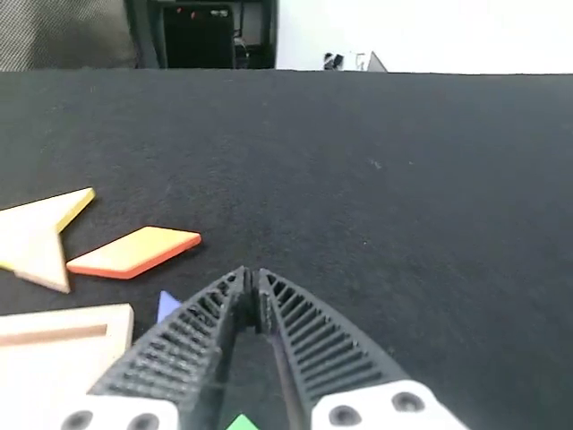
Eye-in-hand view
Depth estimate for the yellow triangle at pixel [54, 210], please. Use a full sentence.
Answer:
The yellow triangle at pixel [54, 210] sits 26.4 cm from the camera.
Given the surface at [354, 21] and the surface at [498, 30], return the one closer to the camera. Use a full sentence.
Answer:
For the surface at [354, 21] versus the surface at [498, 30], closer to the camera is the surface at [498, 30].
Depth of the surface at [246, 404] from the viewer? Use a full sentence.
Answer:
From the lens, the surface at [246, 404] is about 18.7 cm away.
